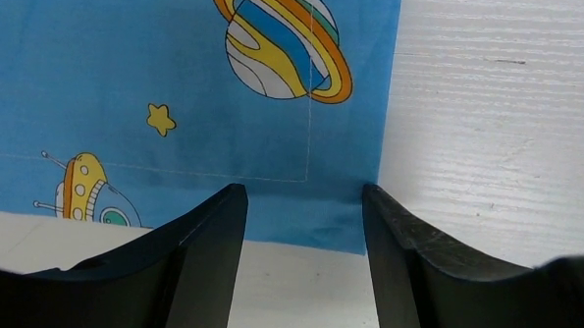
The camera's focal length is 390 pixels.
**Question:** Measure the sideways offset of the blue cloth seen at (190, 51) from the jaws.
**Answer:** left by 3.8 cm

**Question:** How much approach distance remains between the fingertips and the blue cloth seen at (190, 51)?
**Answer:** 2.8 cm

